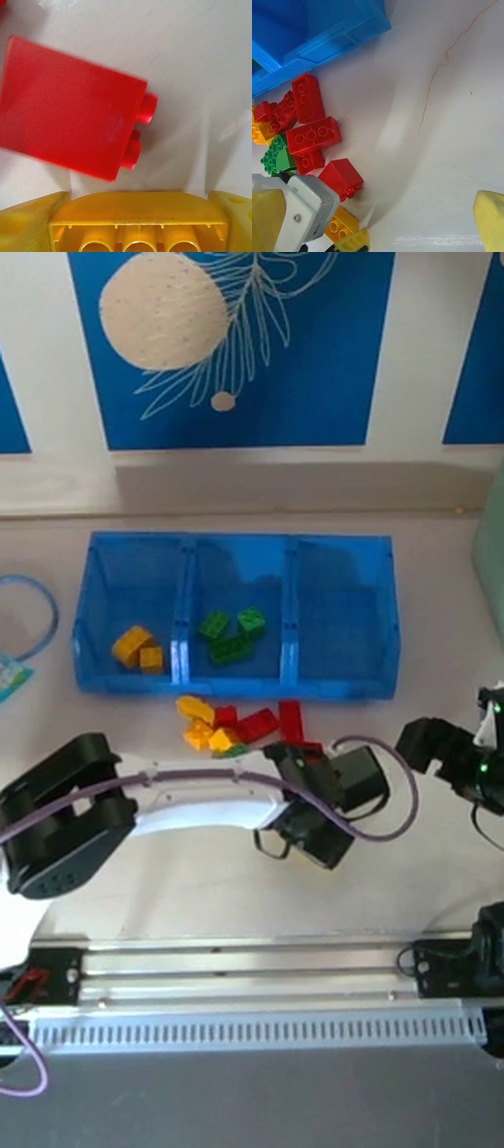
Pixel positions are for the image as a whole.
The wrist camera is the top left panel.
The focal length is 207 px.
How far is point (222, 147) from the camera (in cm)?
9.0
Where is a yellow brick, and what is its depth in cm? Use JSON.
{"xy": [139, 223], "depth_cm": 6.6}
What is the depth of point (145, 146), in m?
0.090
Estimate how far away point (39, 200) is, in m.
0.083
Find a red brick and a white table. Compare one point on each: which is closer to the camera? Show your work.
Red brick: at (68, 126), depth ≈ 5.7 cm
White table: at (241, 78), depth ≈ 8.4 cm
Comparison: 5.7 < 8.4
Answer: red brick
